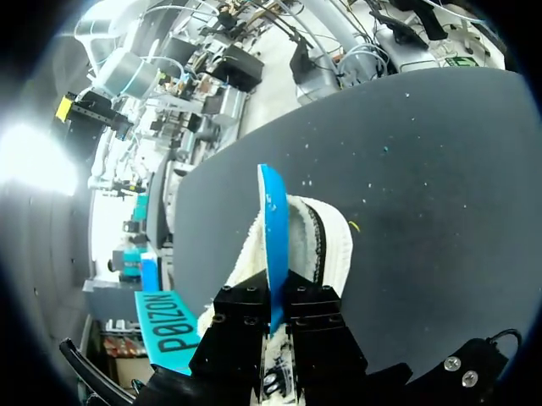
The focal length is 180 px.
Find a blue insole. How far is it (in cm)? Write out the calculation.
Location: (273, 228)
Endpoints: (266, 249), (289, 247)
Apparent size = √((289 − 266)² + (249 − 247)²) = 23 px
Real size ≈ 1.2 cm
Distance = focal length × real size ÷ apparent size = 180 × 1.2 ÷ 23 = 9.4 cm
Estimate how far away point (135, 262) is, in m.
1.255
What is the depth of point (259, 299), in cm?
7.6
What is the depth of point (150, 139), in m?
2.747
